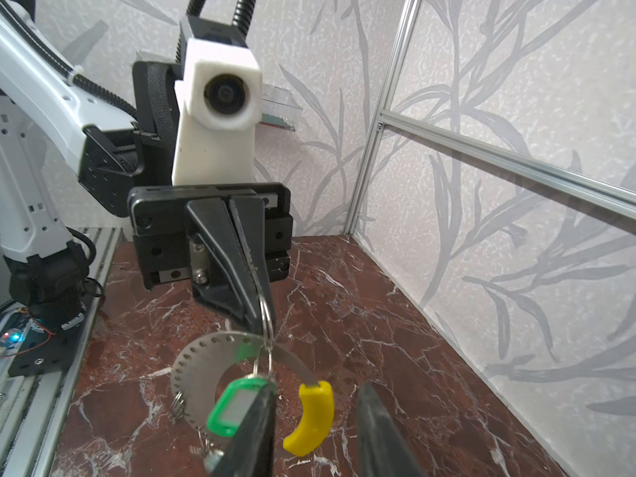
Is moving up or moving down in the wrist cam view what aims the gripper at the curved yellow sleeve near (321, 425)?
down
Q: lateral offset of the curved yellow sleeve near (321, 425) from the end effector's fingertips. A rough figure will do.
right 5 millimetres
